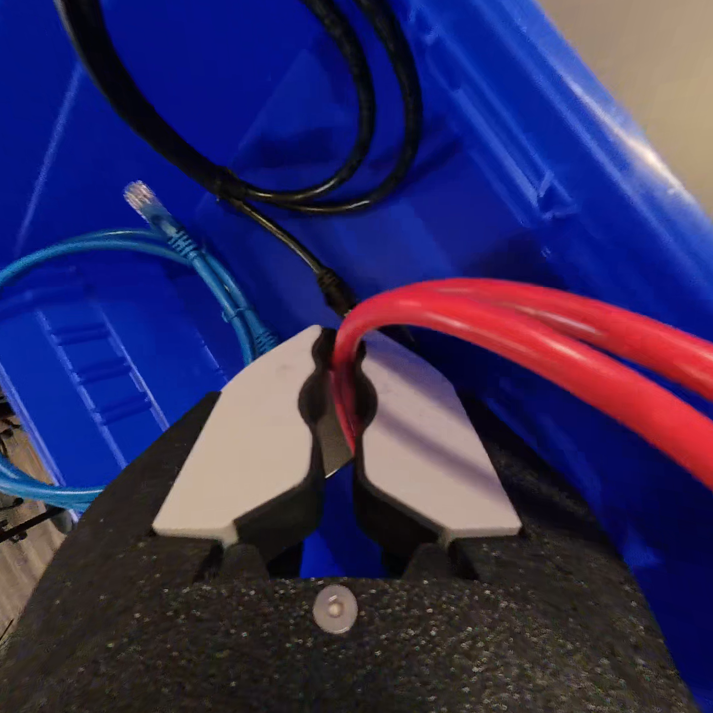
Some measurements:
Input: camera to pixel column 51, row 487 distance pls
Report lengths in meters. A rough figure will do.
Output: Roughly 0.14 m from the viewpoint.
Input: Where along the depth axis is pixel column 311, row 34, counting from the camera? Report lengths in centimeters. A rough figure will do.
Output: 16 cm, roughly.
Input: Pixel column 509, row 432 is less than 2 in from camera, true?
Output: no
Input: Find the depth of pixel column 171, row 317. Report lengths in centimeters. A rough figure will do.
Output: Pixel column 171, row 317 sits about 22 cm away.
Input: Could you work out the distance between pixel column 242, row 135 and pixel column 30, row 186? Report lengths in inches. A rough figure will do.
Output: 4 in or so.
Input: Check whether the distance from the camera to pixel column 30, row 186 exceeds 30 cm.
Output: no
